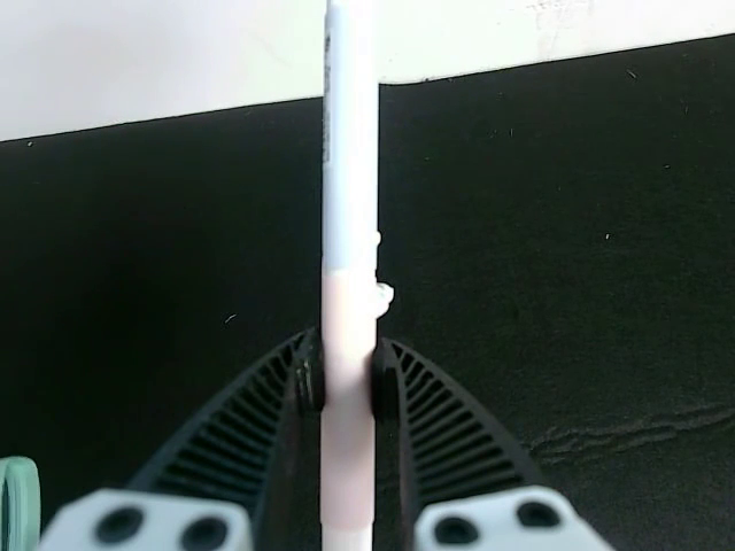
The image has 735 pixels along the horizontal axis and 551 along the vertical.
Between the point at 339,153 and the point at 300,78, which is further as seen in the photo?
the point at 300,78

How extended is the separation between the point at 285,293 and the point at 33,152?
266mm

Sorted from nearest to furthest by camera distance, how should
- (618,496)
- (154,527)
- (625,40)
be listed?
(154,527) → (618,496) → (625,40)

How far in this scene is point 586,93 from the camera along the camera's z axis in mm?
432

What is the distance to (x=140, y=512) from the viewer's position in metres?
0.074

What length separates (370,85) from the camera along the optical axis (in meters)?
0.135

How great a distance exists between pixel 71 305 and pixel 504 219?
336 millimetres

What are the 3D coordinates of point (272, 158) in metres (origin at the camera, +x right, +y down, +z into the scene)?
(-0.073, -0.089, 0.431)

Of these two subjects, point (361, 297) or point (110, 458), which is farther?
point (110, 458)

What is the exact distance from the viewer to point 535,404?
0.346 metres

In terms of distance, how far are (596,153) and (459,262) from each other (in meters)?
0.143

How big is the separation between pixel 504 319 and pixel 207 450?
0.304m

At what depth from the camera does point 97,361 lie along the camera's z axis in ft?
1.247

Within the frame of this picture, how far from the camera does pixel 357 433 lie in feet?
0.460

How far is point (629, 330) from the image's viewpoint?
0.361 m

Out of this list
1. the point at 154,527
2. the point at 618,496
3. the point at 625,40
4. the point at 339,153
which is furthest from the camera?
the point at 625,40

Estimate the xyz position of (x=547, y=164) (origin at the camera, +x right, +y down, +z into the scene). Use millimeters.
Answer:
(146, -80, 412)

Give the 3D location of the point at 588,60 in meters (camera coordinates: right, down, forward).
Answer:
(0.193, -0.175, 0.445)

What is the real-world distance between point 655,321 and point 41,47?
47.5 centimetres

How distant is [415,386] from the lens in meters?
0.114

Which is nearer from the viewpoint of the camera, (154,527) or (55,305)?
(154,527)

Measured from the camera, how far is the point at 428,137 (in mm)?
430

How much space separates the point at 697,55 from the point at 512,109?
0.538ft
